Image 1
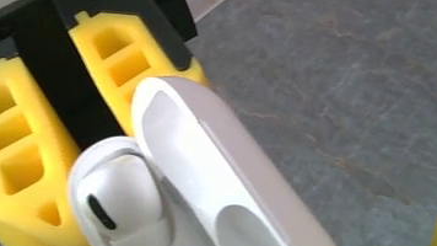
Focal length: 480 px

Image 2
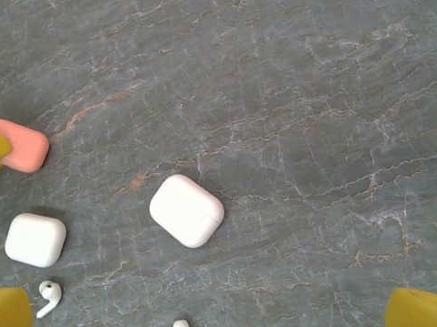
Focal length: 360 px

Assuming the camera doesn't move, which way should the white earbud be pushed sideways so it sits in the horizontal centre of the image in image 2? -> right
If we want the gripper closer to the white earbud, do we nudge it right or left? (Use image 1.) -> left
